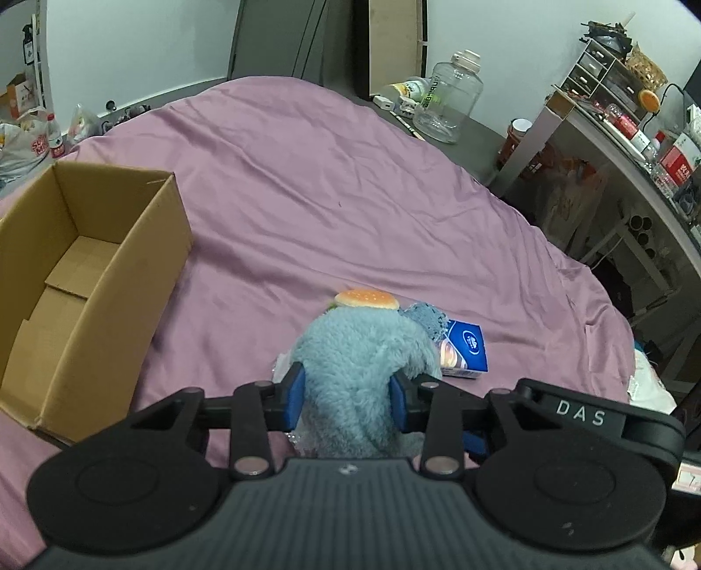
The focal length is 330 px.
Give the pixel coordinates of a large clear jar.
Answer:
(446, 105)

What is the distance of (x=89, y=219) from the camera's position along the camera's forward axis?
0.236 meters

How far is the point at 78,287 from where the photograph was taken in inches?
8.80

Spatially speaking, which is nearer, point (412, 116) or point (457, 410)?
point (457, 410)

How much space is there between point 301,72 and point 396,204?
107.1cm

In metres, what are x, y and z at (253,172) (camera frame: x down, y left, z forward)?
(-0.145, 0.113, 0.363)

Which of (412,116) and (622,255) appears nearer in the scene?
(412,116)

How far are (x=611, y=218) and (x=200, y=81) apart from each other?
1714mm

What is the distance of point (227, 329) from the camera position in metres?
0.245

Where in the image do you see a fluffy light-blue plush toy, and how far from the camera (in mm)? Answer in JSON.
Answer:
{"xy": [359, 347], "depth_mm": 142}

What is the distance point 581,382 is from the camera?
324 millimetres

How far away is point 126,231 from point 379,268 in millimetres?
252

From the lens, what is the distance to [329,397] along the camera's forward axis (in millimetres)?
128

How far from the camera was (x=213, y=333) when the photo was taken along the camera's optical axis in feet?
0.788

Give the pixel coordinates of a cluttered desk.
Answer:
(613, 131)

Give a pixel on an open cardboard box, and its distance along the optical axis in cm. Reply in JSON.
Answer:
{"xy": [144, 280], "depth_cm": 18.7}

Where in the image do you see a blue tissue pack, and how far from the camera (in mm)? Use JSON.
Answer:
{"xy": [467, 349], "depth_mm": 272}

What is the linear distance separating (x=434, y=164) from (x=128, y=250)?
1.483 feet

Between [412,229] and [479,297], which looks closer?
[479,297]

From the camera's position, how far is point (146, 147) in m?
0.344

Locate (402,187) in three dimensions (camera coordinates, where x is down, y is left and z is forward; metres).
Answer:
(-0.143, -0.076, 0.427)

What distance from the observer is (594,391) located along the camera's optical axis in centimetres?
31.7

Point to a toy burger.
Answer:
[365,299]
